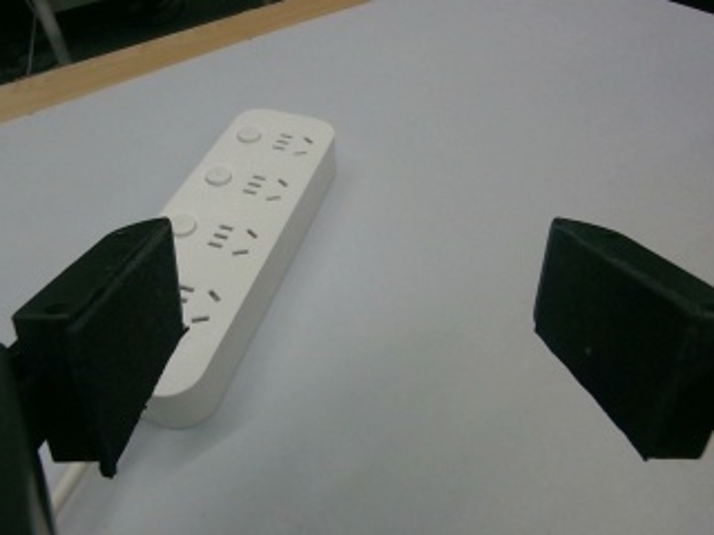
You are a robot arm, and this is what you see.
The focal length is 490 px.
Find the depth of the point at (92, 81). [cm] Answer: It's 43 cm away.
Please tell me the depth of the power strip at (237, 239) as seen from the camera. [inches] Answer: Depth: 10 in.
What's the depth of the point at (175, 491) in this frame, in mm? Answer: About 195 mm from the camera.
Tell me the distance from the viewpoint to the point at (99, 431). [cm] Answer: That's 7 cm.
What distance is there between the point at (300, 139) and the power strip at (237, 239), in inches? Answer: That's roughly 4 in.
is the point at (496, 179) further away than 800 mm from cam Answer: no
